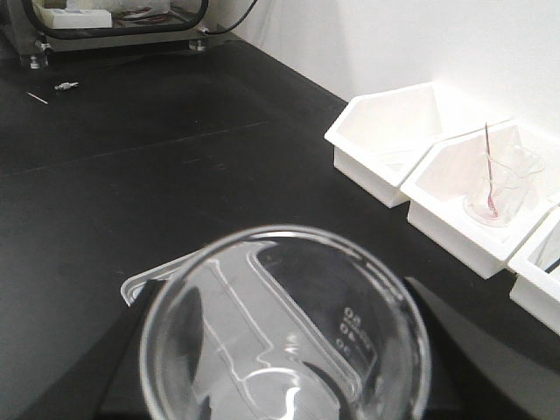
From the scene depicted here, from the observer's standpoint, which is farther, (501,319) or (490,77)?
(490,77)

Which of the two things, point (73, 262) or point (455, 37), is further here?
point (455, 37)

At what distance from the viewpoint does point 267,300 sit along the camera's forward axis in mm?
121

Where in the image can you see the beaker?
[284, 328]

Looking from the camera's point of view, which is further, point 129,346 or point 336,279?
point 336,279

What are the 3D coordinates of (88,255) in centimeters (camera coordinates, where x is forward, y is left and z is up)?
(52.6, 23.0, -7.2)

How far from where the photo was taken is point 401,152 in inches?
30.01

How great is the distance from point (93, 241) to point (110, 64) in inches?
22.79

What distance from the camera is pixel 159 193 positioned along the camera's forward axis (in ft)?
2.104

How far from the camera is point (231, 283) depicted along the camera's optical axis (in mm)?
118

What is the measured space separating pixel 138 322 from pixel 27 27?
0.933 metres

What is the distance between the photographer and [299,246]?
0.386 feet

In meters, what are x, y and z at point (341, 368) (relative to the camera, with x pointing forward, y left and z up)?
(0.115, -0.016, -0.046)

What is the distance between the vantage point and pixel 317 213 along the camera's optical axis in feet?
2.121

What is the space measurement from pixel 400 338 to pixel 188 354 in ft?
0.163

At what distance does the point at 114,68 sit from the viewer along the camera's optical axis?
3.151 ft

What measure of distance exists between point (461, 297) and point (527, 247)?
9.6 cm

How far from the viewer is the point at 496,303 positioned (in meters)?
0.526
